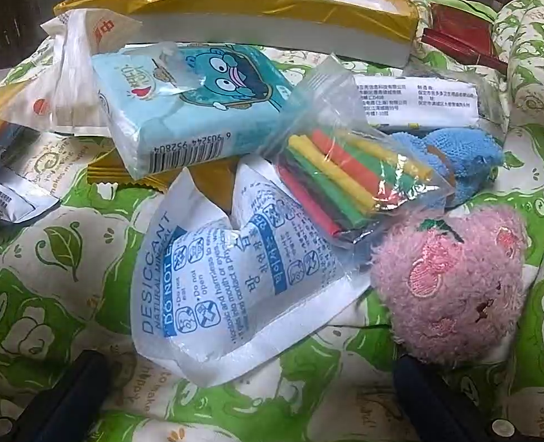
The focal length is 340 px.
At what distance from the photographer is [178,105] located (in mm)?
105

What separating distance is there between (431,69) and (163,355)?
257mm

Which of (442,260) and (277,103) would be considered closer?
(442,260)

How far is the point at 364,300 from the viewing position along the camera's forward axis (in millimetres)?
104

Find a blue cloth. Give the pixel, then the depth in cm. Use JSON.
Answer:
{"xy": [462, 155], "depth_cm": 11.4}

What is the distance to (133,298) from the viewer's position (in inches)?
3.24

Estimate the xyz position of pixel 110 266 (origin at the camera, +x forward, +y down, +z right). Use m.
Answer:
(0.110, 0.015, -0.057)

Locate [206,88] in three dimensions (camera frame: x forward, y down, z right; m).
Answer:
(0.116, -0.048, -0.023)

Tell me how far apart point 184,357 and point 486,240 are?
93 millimetres

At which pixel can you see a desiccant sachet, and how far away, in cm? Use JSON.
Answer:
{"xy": [241, 285], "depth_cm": 8.8}

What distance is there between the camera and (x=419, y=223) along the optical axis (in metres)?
0.09

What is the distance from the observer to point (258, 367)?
0.288ft

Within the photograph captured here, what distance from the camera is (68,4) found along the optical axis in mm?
208

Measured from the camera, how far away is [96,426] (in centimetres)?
7.1

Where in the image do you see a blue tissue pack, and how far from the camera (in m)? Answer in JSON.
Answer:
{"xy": [195, 111], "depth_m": 0.106}

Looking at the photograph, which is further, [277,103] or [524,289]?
[277,103]

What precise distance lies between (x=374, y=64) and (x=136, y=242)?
0.695ft

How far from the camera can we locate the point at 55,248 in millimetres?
110

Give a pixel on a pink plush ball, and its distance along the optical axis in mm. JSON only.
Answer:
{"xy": [449, 285], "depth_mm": 82}

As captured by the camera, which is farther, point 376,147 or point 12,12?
point 12,12

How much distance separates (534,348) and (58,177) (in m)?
0.21
